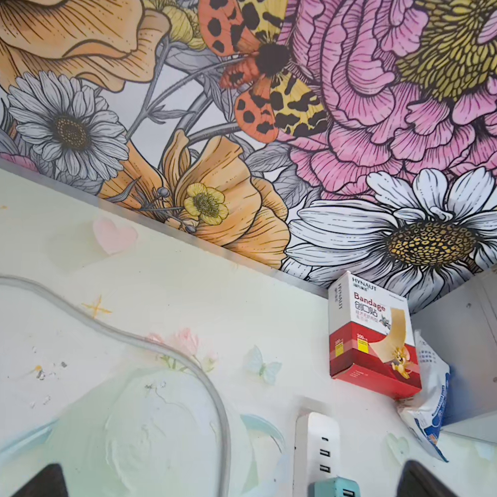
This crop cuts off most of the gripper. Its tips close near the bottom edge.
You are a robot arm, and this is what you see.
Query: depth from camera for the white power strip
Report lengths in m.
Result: About 0.367 meters.
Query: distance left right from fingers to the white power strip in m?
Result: 0.090 meters to the right.
